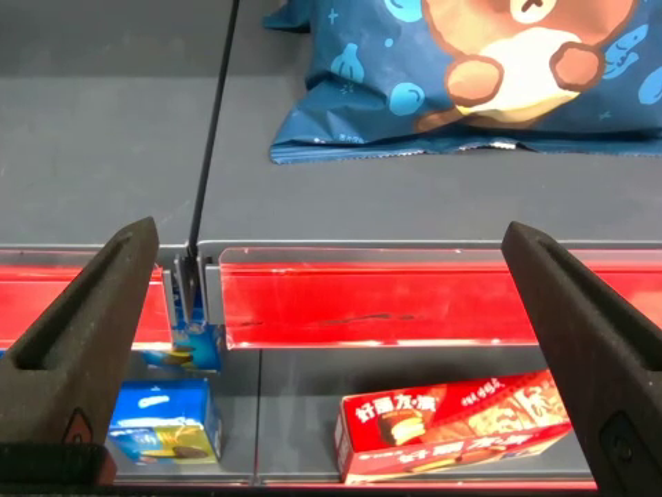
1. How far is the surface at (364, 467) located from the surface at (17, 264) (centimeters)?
roughly 39.4 cm
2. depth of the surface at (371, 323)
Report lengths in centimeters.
The depth is 20.1 cm.
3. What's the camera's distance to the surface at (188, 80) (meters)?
It's 0.271 m away.
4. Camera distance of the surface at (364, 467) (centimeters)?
That's 46.4 cm.
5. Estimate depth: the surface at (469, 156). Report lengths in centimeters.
It's 23.5 cm away.
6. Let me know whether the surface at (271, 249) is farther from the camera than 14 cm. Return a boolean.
True
